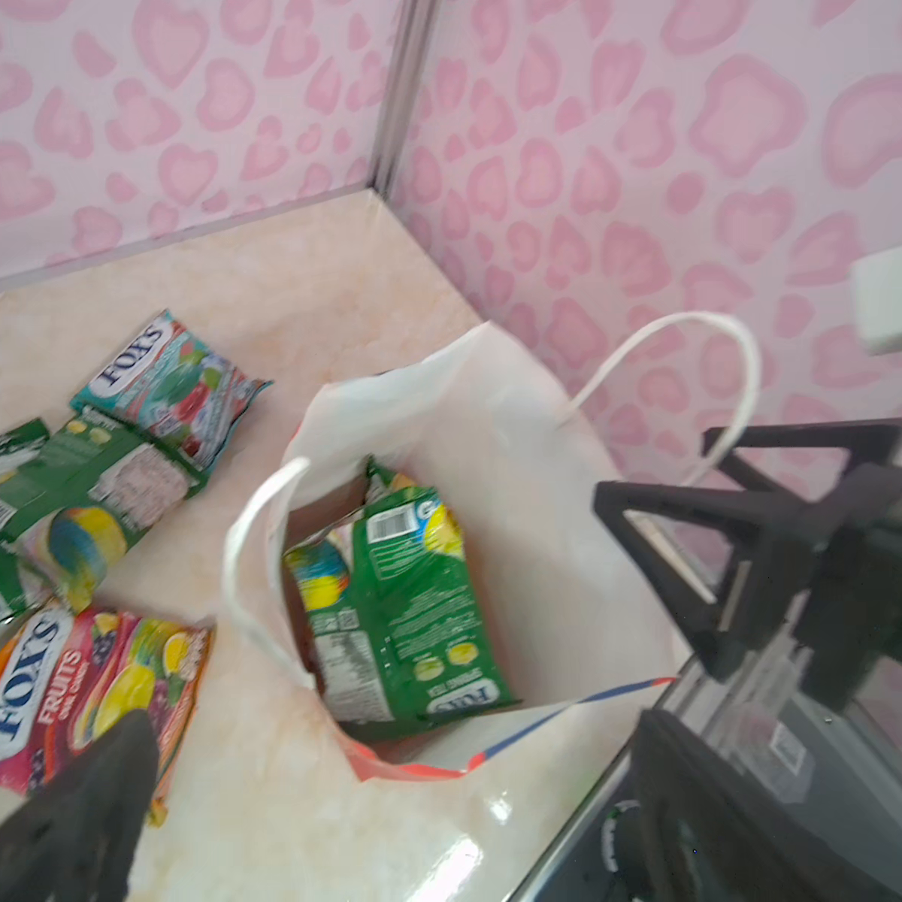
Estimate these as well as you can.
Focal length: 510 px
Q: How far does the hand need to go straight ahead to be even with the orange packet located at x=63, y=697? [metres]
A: 0.185 metres
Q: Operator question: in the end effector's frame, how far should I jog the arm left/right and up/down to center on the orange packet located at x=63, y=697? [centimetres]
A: 22.7 centimetres left, 21.5 centimetres down
